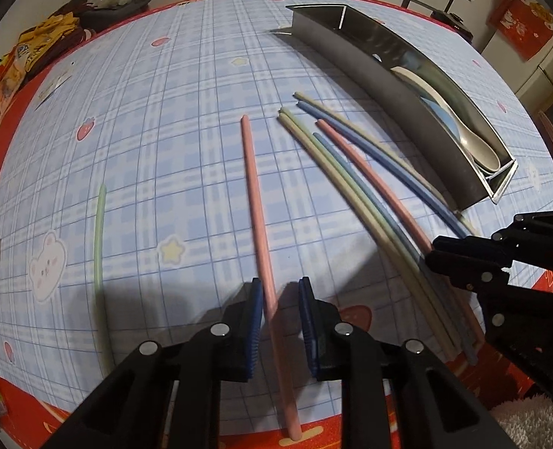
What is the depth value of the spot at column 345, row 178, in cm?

Estimated at 15.0 cm.

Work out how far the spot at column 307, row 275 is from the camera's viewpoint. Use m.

It's roughly 0.132 m from the lens.

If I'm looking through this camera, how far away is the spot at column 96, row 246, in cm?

Roughly 13.1 cm from the viewpoint.

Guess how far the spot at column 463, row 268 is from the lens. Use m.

It's about 0.104 m away.

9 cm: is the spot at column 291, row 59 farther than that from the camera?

Yes

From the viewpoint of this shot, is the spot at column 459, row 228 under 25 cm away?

Yes

